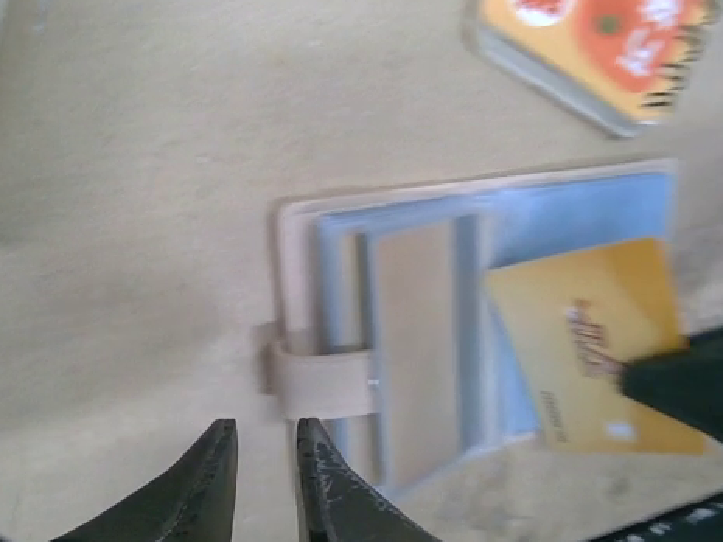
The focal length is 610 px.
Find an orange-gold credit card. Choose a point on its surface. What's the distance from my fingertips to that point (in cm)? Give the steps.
Where the fingertips would meet: pixel (266, 431), depth: about 14.8 cm
Orange-gold credit card: pixel (583, 312), depth: about 20.0 cm
Ahead = object depth - fingertip depth = 20.0 - 14.8 = 5.2 cm
Right of the fingertips: about 10.2 cm
Down from the fingertips: about -3.0 cm
Distance = sqrt(ahead^2 + right^2 + down^2) = sqrt(5.2^2 + 10.2^2 + (-3.0)^2) = 11.8 cm
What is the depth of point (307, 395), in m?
0.18
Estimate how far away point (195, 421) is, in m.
0.19
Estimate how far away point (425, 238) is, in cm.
19.9
